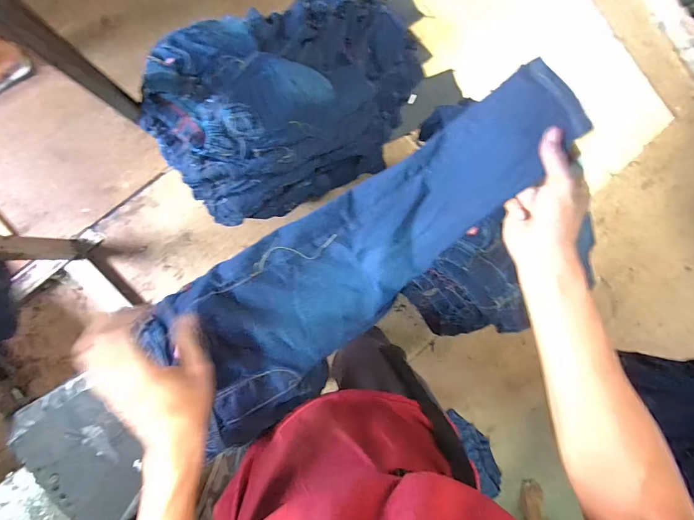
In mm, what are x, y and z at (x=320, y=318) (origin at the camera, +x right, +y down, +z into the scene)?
(-37, 84, 492)

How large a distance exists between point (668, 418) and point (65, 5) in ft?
8.331

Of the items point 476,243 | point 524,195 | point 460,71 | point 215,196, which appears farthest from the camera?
point 460,71

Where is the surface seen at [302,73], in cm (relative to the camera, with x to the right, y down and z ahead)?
(-11.5, -48.7, 90.4)

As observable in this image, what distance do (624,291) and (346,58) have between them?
70.01 inches

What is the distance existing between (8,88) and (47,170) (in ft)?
1.127

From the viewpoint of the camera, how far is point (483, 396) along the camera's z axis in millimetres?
1818

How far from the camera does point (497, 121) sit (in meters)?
0.409

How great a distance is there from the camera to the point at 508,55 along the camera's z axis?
4.990 feet

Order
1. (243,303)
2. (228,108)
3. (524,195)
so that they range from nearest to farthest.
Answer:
(524,195), (243,303), (228,108)

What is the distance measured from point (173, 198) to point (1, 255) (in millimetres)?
537

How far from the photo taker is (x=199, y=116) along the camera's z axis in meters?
0.800

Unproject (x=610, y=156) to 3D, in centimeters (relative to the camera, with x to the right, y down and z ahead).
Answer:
(126.7, -49.7, 166.8)

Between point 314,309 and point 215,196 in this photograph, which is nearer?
point 314,309

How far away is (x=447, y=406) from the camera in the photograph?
158.9 cm

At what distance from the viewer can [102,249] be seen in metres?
1.272

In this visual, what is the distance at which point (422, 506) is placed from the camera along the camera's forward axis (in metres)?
0.286

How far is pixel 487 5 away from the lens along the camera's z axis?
1.520 meters

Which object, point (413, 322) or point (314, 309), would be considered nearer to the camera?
point (314, 309)

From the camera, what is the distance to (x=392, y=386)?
61.4 centimetres

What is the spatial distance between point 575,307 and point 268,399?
39.6 centimetres

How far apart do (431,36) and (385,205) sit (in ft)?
4.438
